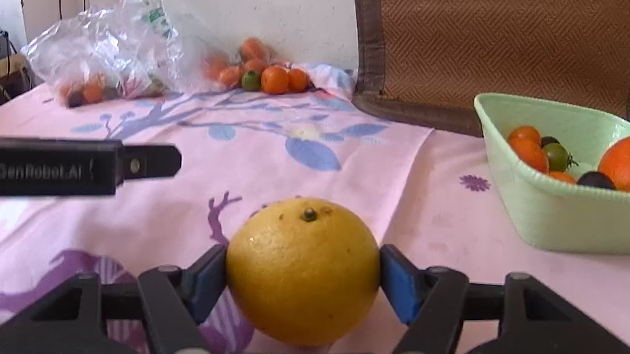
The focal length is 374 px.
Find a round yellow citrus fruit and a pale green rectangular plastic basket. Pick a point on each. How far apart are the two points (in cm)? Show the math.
Round yellow citrus fruit: at (303, 270), depth ≈ 11.3 cm
Pale green rectangular plastic basket: at (559, 223), depth ≈ 17.2 cm
Gap across the image ≈ 14.5 cm
Depth gap = 17.2 - 11.3 = 5.9 cm
Straight-line distance = √(gap across the image² + depth gap²) = √(14.5² + 5.9²) = 15.7 cm
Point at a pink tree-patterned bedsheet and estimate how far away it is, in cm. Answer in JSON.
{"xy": [358, 162], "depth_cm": 29.4}
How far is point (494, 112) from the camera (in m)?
0.29
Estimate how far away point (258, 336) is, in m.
0.15
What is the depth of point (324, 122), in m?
0.38
